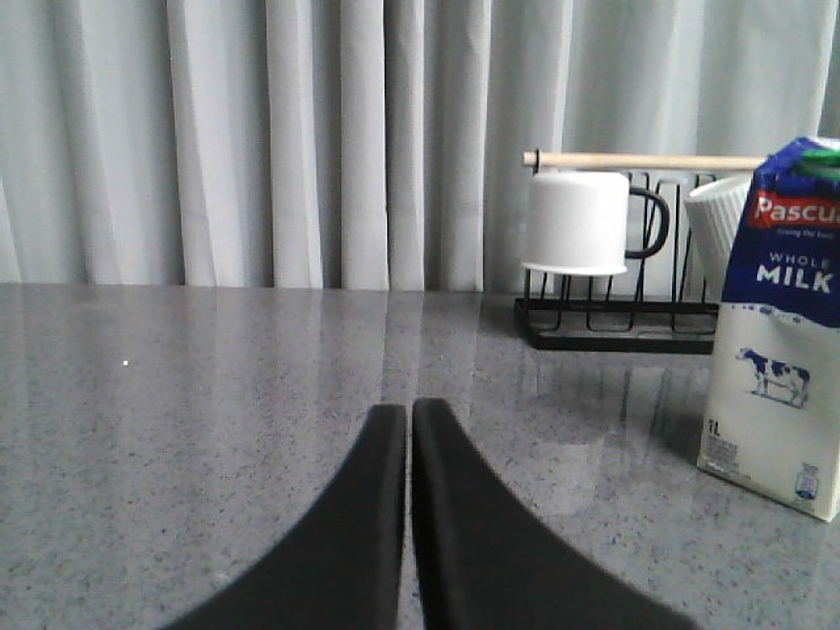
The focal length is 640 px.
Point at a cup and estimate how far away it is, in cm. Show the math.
Position in the image: (575, 230)
Edges: (595, 172), (595, 274)
Size in the image = 274 − 172 = 102 px
True size ≈ 8.7 cm
Depth = focal length × true size / size in the image = 640 × 8.7 / 102 = 54.6 cm
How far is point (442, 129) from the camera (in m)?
0.773
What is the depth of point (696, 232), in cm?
58.9
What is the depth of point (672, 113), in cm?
74.8
